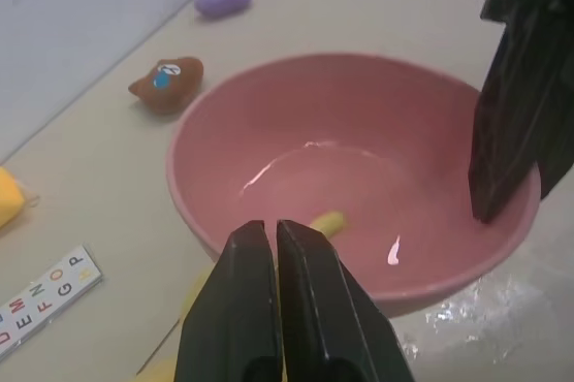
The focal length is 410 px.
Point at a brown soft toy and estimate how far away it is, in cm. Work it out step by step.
Location: (171, 84)
Opposite edges: (147, 105), (199, 61)
Span in pixels = √((199 - 147)² + (105 - 61)²) = 68 px
Physical span ≈ 9.3 cm
Depth = focal length · physical span / span in pixels = 410 · 9.3 / 68 = 56.1 cm
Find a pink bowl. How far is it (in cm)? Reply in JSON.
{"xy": [359, 135], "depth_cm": 21.2}
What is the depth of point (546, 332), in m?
0.290
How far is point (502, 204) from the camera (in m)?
0.149
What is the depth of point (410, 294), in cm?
11.6
